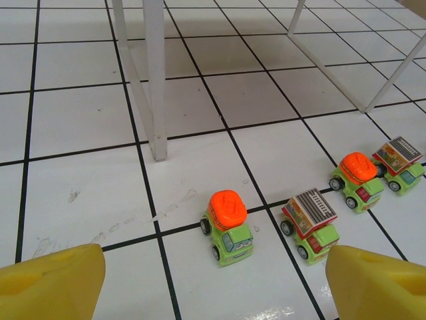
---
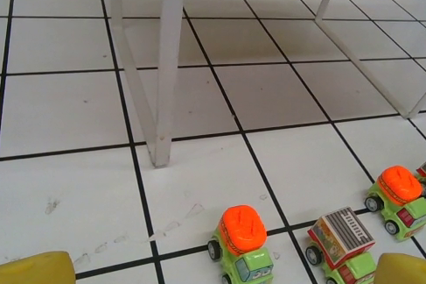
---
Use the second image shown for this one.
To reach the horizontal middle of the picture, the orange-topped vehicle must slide left.
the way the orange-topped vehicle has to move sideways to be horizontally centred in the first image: left.
